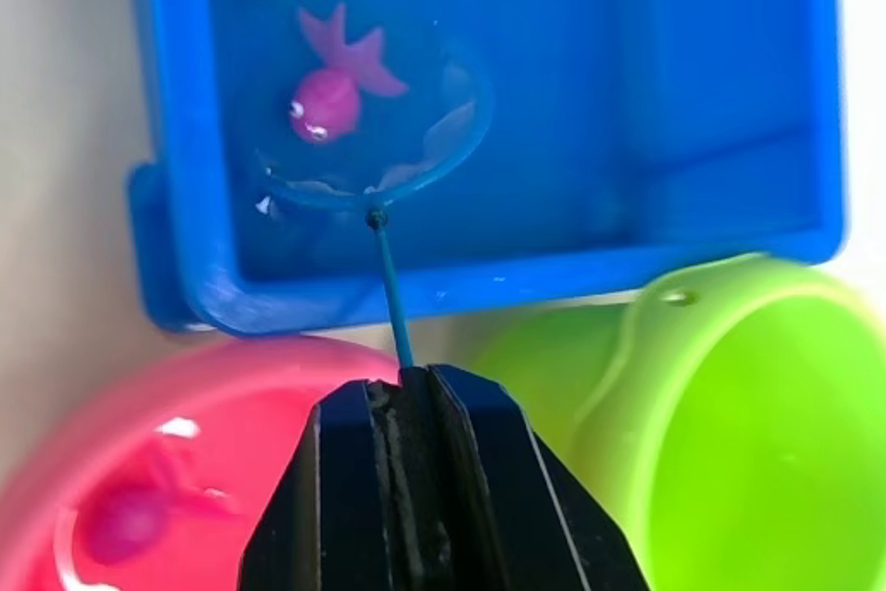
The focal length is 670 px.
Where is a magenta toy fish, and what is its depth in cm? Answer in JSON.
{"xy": [333, 86], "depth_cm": 18.7}
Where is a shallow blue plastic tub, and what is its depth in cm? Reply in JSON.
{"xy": [490, 274], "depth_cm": 15.6}
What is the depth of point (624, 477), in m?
0.151
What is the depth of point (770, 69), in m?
0.199
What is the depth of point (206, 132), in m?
0.129
